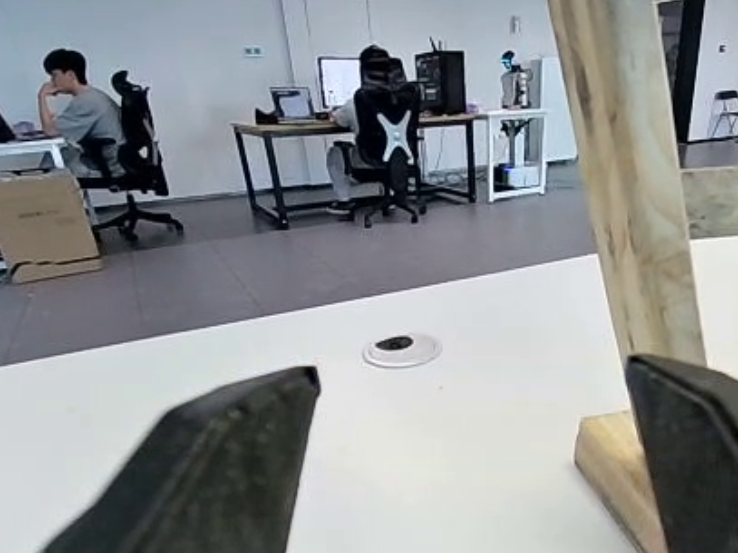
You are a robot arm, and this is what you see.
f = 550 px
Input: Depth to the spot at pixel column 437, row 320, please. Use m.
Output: about 0.454 metres
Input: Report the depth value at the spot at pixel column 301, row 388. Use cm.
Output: about 9.4 centimetres
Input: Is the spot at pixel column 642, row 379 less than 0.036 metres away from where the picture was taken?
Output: nope
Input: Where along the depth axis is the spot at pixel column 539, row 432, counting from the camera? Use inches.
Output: about 11.4 inches
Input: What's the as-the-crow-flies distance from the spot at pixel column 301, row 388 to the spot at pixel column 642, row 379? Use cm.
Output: about 5.7 centimetres
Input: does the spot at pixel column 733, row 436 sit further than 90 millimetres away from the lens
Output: nope
